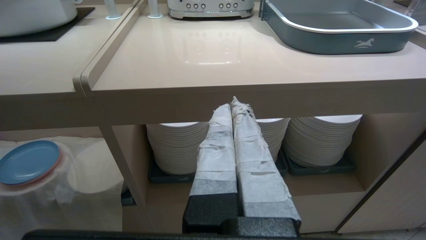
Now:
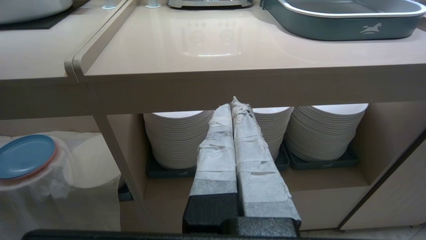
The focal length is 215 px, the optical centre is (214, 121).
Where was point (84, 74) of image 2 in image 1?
[91, 89]
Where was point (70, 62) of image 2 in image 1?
[78, 78]
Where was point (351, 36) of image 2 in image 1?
[346, 50]
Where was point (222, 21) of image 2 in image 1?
[222, 32]
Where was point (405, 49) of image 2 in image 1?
[396, 63]
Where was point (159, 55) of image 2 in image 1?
[162, 69]
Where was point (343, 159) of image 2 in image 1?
[340, 165]
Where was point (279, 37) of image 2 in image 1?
[277, 50]
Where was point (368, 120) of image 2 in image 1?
[363, 129]
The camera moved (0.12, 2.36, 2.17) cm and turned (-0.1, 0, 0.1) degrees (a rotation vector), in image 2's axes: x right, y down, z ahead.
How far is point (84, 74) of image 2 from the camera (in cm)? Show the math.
Match in image 1: (91, 89)
Lens distortion: small
With the camera's turn undone = (91, 89) rotated by (0.1, 0, -0.1) degrees = (91, 89)
Parallax in y = 89 − 74 = 15 px
Pixels from centre = 89 − 121 = -32 px
Depth = (focal length × move down − pixels from centre × move ahead) / parallax = (215 × 2.36 − (-32) × 2.17) / 15 = (507.4 − (-69.44)) / 15 = 576.84 / 15 = 38.5 cm
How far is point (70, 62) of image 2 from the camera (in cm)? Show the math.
Match in image 1: (78, 78)
Lens distortion: small
With the camera's turn undone = (78, 78) rotated by (0.1, 0, -0.1) degrees = (78, 78)
Parallax in y = 78 − 62 = 16 px
Pixels from centre = 78 − 121 = -43 px
Depth = (focal length × move down − pixels from centre × move ahead) / parallax = (215 × 2.36 − (-43) × 2.17) / 16 = (507.4 − (-93.31)) / 16 = 600.71 / 16 = 37.5 cm
